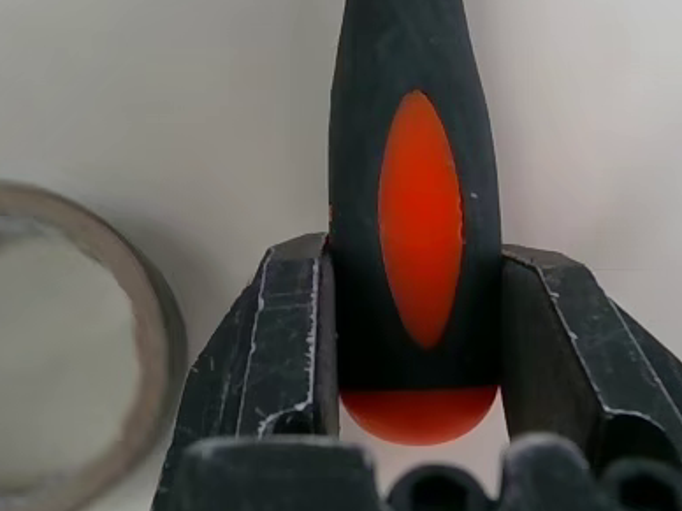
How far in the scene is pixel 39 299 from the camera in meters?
0.109

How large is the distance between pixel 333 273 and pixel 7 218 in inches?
1.99

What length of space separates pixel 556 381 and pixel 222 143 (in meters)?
0.066

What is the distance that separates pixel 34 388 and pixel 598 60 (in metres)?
0.110

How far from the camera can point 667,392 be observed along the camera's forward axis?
0.065 metres

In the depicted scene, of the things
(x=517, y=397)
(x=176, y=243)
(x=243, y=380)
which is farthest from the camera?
(x=176, y=243)

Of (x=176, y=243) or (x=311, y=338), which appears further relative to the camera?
(x=176, y=243)

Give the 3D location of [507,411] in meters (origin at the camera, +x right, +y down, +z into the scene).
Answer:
(0.022, 0.021, 0.092)

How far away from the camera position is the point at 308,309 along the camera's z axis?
77 millimetres

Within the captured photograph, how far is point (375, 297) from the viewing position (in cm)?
9.0

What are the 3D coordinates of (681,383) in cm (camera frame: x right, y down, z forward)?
(3.3, 1.3, 6.7)

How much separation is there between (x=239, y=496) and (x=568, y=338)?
3.6 cm

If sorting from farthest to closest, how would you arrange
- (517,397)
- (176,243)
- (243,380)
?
1. (176,243)
2. (517,397)
3. (243,380)

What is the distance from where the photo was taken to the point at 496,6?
0.393 feet

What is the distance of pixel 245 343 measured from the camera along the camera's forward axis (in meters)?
0.073

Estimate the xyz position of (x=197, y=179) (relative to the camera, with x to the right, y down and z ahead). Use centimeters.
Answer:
(-2.3, -1.2, 11.3)

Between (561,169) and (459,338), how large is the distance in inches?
1.76

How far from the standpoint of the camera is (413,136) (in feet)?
0.300

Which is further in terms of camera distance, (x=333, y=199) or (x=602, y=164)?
(x=602, y=164)

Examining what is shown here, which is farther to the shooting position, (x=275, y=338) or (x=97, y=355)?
(x=97, y=355)

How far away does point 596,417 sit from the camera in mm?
64

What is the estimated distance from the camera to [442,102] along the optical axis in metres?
0.092

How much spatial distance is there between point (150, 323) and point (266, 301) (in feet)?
0.087
